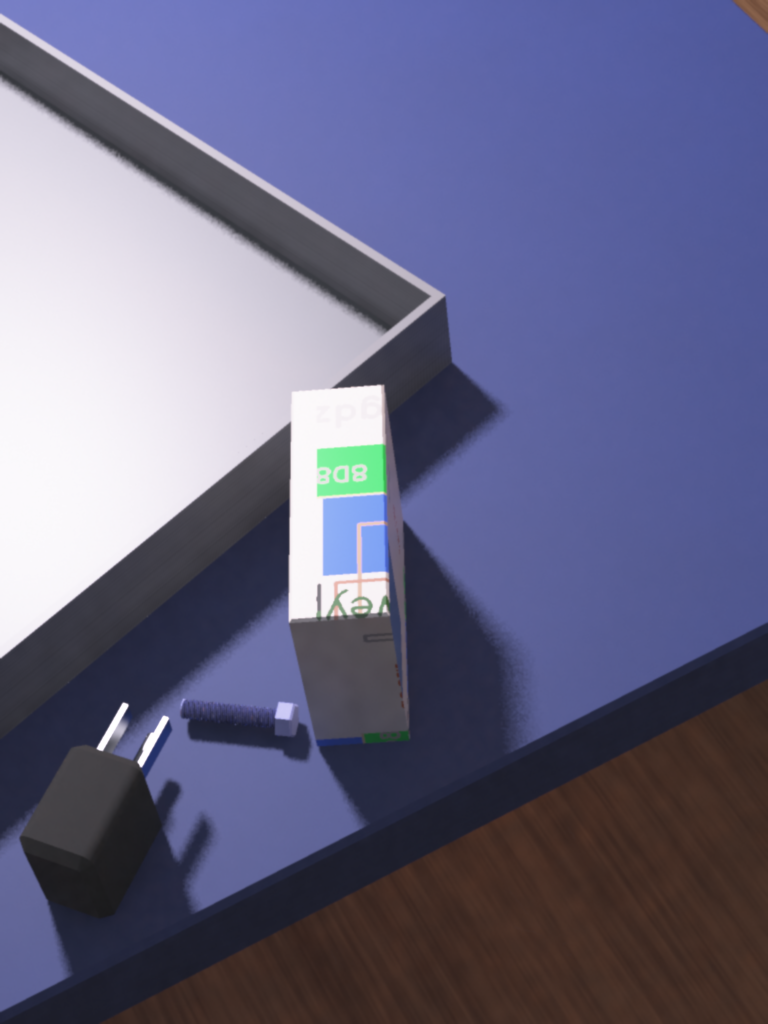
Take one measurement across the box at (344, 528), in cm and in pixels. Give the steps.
Physical span ≈ 10.1 cm
Opposite edges: (340, 389), (351, 743)
Span in pixels = sqrt((351 - 340)^2 + (743 - 389)^2) = 354 px
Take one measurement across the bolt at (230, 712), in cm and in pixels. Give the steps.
Physical span ≈ 3.4 cm
Opposite edges: (181, 707), (298, 720)
Span in pixels = sqrt((298 - 181)^2 + (720 - 707)^2) = 118 px
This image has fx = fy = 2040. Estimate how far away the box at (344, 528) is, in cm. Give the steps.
Distance from the camera = focal length * physical span / span in pixels = 2040 * 10.1 / 354 = 58.2 cm
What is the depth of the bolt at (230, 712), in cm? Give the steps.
Distance from the camera = focal length * physical span / span in pixels = 2040 * 3.4 / 118 = 58.8 cm
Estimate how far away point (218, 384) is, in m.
0.667
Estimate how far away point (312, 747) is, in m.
0.581
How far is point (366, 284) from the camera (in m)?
0.670
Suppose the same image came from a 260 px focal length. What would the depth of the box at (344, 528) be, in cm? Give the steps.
Distance from the camera = focal length * physical span / span in pixels = 260 * 10.1 / 354 = 7.4 cm
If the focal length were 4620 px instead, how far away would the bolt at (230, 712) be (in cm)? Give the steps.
Distance from the camera = focal length * physical span / span in pixels = 4620 * 3.4 / 118 = 133.1 cm
